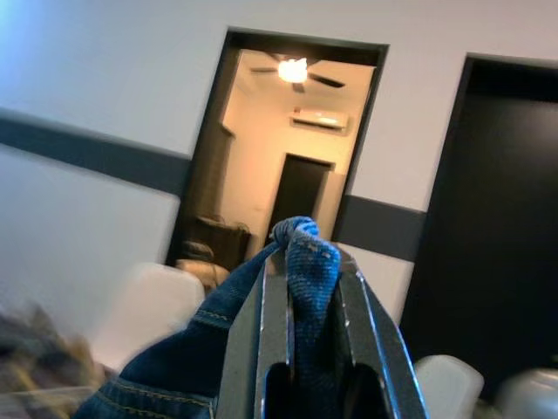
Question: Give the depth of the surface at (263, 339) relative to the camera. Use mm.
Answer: Somewhere near 68 millimetres.

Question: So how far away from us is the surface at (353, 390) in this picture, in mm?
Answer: Depth: 66 millimetres.

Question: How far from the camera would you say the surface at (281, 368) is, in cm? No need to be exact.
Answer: The camera is 6 centimetres from the surface at (281, 368).

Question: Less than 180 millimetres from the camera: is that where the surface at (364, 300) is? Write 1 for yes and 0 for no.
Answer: 1

